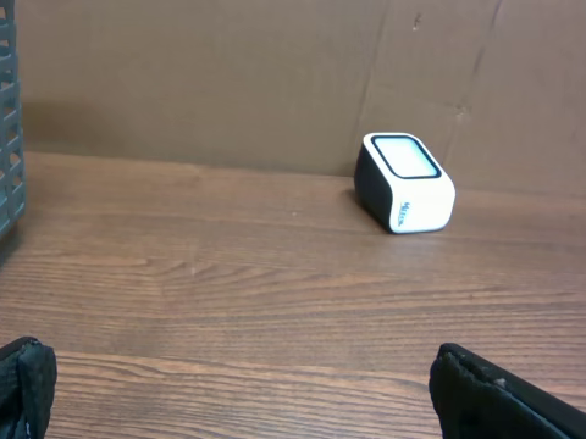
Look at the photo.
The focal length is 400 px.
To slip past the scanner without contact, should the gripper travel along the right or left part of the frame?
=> left
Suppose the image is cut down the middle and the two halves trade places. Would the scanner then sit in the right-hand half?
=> no
